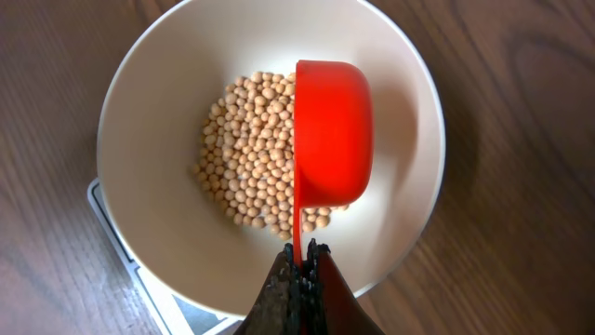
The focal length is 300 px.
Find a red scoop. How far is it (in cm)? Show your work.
Position in the image: (333, 126)
Opposite edges: (294, 163), (370, 163)
Apparent size = 370 - 294 = 76 px
Actual size: about 2.8 cm
Distance from the camera = focal length * actual size / apparent size = 300 * 2.8 / 76 = 11.1 cm
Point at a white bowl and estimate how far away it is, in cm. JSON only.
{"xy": [216, 40], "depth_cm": 17.8}
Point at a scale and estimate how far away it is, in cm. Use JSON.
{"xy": [180, 319], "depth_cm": 22.2}
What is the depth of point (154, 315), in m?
0.228
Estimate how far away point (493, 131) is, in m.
0.236
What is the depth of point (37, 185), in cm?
26.0
